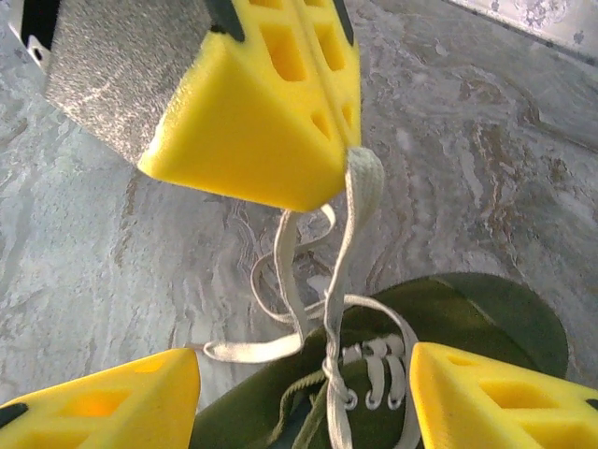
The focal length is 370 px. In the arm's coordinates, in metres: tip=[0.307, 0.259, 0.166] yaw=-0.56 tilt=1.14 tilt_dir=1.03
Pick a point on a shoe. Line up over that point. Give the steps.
Shoe: at (349, 399)
Going straight down, the gripper lands at: (313, 429)
Gap right in the image: about 0.016 m
Gap up in the image: about 0.010 m
Image right, in the arm's axes = (cos(yaw), sin(yaw)) = (cos(-0.56), sin(-0.56)) = (0.847, -0.531)
Image up, in the arm's axes = (-sin(yaw), cos(yaw)) = (0.531, 0.847)
Move = gap right * image right + gap up * image up = 0.016 * (0.847, -0.531) + 0.010 * (0.531, 0.847) = (0.019, 0.000) m
New position = tip + move = (0.307, 0.259) + (0.019, 0.000) = (0.326, 0.259) m
Distance to move = sqrt(0.019^2 + 0.000^2) = 0.019 m
Lined up before the move (within 0.02 m)? 0.019 < 0.02, so yes
